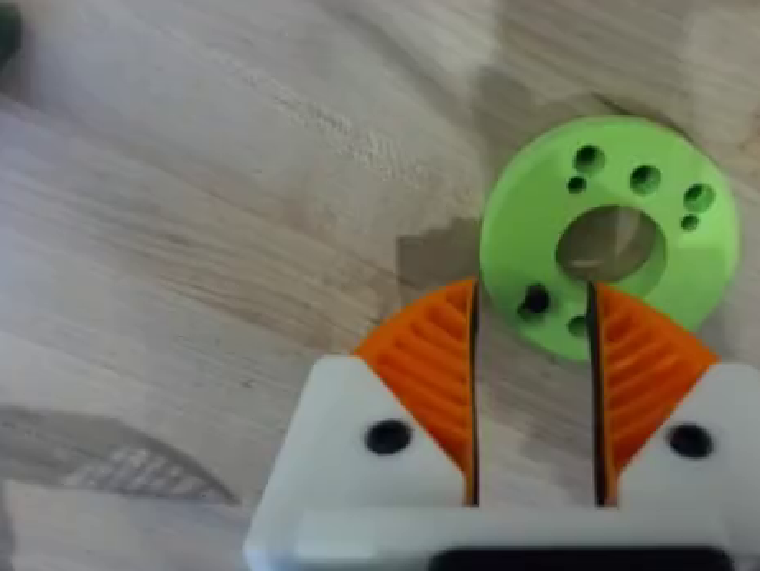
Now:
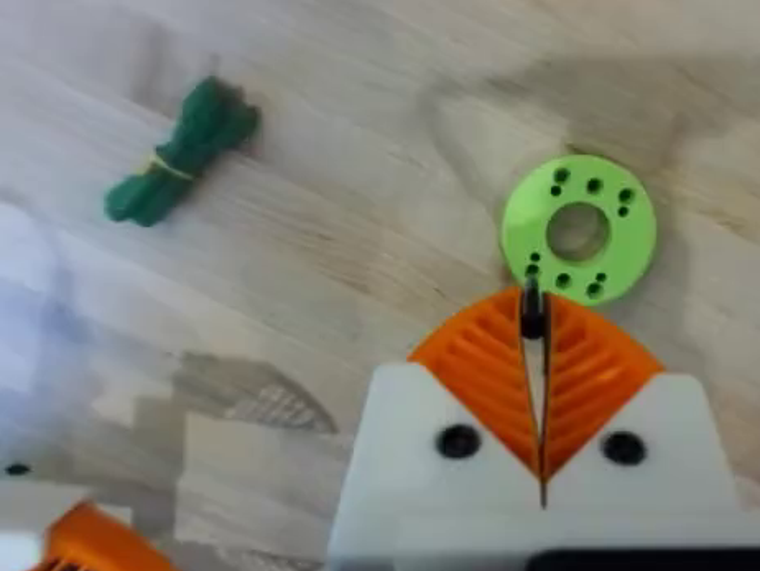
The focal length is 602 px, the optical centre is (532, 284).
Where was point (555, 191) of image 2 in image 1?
[575, 185]
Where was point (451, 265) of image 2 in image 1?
[397, 285]
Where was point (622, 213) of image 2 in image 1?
[687, 224]
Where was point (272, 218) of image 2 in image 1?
[81, 206]
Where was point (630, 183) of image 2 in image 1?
[704, 172]
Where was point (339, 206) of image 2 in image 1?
[198, 189]
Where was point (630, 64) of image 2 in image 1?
out of view
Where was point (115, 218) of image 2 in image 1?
out of view
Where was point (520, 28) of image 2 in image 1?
out of view
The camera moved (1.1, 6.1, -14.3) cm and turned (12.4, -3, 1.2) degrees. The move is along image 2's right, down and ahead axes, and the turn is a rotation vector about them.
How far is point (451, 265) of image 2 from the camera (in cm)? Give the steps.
In image 1: (397, 285)
Lens distortion: small
Without the rotation = (397, 285) rotated by (-12.4, 3, -1.2) degrees = (428, 419)
Parallax in y = 419 - 265 = 154 px
Pixels from centre = 419 - 284 = 135 px
Depth = (focal length × move down - pixels from centre × move ahead) / parallax = (602 × 6.1 - 135 × (-14.3)) / 154 = (3672.2 - (-1930.5)) / 154 = 5602.7 / 154 = 36.4 cm
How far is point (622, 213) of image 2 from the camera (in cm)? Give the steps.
In image 1: (687, 224)
Lens distortion: small
Without the rotation = (687, 224) rotated by (-12.4, 3, -1.2) degrees = (722, 351)
Parallax in y = 351 - 213 = 138 px
Pixels from centre = 351 - 284 = 67 px
Depth = (focal length × move down - pixels from centre × move ahead) / parallax = (602 × 6.1 - 67 × (-14.3)) / 138 = (3672.2 - (-958.1)) / 138 = 4630.3 / 138 = 33.6 cm
